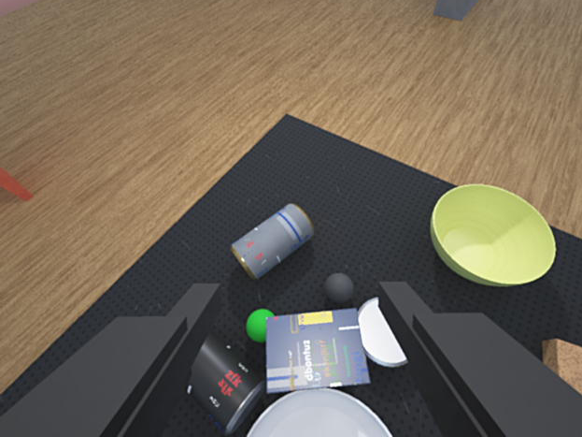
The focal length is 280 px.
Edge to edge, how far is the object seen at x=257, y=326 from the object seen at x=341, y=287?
7.9 centimeters
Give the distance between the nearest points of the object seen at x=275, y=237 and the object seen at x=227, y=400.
8.6 centimeters
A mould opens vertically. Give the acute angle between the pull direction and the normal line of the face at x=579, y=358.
0°
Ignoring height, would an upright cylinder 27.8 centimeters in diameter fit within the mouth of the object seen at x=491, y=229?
no
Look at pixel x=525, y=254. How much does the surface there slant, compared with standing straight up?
30°
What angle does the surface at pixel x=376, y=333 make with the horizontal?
0°
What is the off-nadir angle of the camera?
30°
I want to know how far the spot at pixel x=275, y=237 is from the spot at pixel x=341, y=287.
11.9 centimeters
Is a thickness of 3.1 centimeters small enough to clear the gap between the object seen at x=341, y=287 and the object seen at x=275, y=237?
yes
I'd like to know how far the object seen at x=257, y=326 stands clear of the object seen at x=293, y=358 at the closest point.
0.8 centimeters
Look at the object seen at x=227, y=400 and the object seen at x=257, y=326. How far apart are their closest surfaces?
2.5 centimeters
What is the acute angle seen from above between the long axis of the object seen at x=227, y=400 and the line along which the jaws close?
38°
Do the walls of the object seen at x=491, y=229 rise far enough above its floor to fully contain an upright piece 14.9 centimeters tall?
no
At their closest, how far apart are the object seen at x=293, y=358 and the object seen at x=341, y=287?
3.4 centimeters
